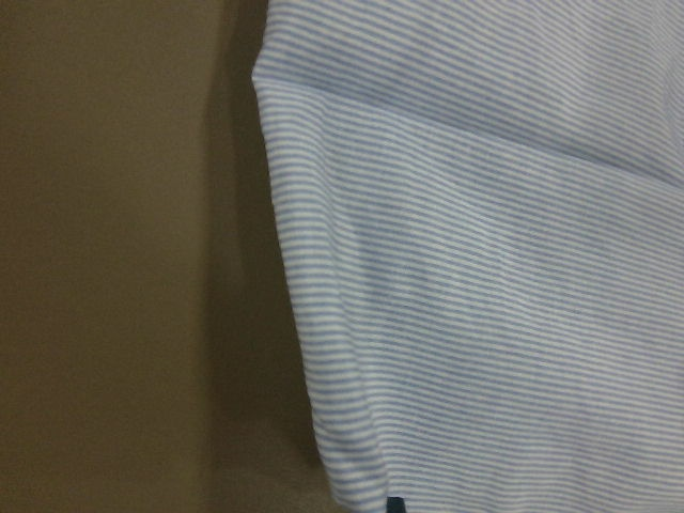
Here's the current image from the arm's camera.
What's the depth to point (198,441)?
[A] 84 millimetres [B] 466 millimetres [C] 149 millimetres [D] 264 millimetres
C
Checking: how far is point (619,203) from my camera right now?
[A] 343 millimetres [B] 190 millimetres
B
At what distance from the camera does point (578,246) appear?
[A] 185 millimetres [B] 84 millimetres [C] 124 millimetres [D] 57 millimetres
A
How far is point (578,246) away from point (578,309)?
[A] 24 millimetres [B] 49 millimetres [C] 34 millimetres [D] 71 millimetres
A
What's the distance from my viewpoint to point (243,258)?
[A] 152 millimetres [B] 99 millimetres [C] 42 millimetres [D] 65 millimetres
A
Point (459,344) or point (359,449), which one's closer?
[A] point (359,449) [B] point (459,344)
A
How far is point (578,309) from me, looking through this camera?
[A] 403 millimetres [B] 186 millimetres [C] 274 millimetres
B
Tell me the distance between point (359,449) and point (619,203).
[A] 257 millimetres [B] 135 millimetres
B
